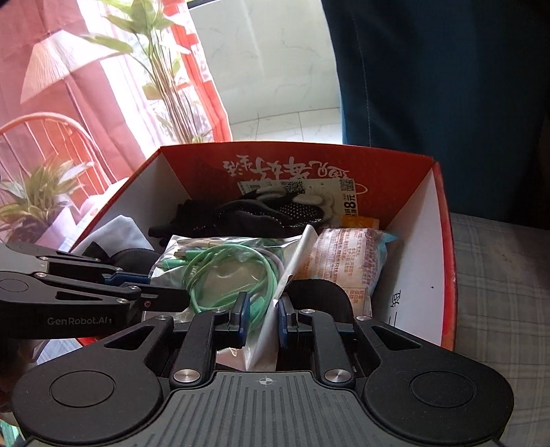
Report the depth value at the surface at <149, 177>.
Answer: 11.1 inches
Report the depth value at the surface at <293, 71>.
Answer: 59.9 inches
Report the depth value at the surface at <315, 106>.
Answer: 67.3 inches
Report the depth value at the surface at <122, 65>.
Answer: 18.7 inches
